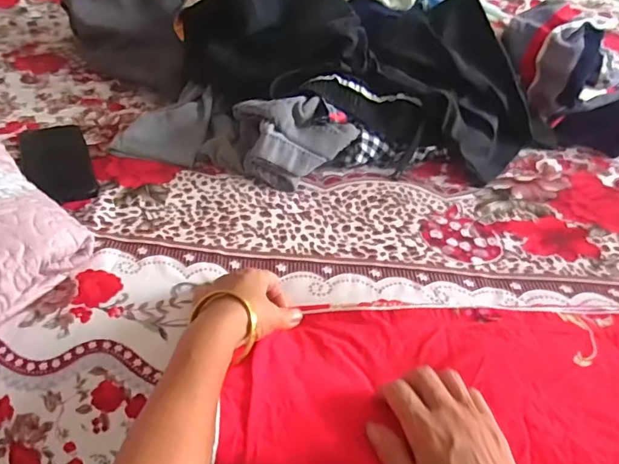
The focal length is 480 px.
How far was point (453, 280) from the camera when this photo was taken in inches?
20.06

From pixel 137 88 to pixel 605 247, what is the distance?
663mm

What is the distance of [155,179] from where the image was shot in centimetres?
57.9

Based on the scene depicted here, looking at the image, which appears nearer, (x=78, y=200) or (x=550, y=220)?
(x=78, y=200)

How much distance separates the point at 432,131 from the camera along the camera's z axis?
2.141 feet

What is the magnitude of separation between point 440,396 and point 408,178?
1.156 feet

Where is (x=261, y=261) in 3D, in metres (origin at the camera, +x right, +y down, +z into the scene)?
(-0.052, 0.032, 0.502)

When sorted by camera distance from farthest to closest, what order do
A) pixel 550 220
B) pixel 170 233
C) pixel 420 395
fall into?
1. pixel 550 220
2. pixel 170 233
3. pixel 420 395

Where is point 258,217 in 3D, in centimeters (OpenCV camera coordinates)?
(-5.9, -1.5, 55.3)

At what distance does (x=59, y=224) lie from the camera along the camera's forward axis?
0.422 m

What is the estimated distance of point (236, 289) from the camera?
385 mm

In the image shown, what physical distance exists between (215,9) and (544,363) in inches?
22.82

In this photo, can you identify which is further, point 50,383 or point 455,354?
point 455,354

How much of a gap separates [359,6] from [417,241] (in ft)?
1.127

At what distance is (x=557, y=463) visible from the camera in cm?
35.0

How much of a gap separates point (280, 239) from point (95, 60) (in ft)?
1.541

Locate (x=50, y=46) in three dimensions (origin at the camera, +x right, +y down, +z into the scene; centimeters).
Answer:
(-44.0, -31.2, 81.2)

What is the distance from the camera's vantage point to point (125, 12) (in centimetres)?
75.5

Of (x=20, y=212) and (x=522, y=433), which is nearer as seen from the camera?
(x=522, y=433)

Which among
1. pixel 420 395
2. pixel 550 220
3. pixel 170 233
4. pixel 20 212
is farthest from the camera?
pixel 550 220

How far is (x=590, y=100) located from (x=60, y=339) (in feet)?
2.472

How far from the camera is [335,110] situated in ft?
2.031

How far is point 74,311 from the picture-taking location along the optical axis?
415mm
